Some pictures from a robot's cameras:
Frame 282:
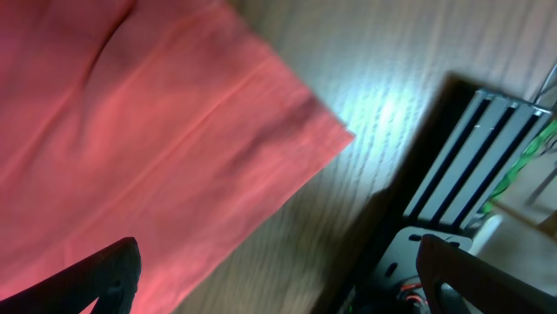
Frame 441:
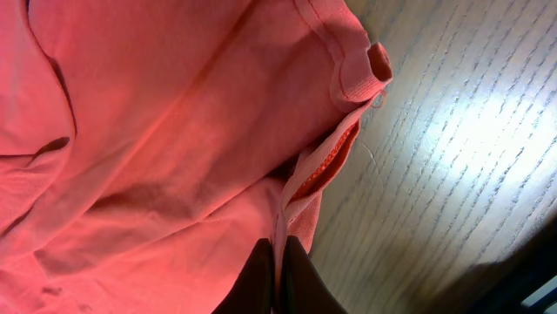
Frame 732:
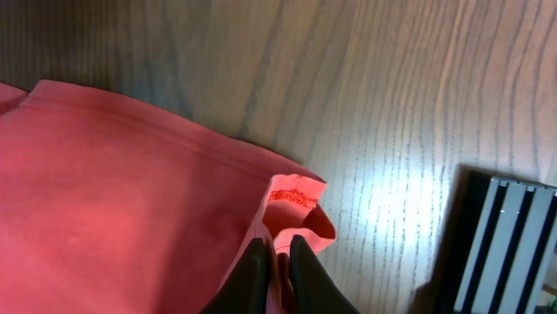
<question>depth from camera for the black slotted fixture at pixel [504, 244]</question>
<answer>195 mm</answer>
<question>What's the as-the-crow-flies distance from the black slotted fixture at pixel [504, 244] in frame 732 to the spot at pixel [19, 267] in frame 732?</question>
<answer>346 mm</answer>
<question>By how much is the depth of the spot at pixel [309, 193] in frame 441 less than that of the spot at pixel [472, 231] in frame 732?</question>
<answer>34 mm</answer>
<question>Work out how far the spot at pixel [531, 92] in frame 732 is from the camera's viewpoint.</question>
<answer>203 mm</answer>
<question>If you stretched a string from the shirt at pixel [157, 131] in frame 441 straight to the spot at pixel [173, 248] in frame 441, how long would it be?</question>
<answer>106 mm</answer>
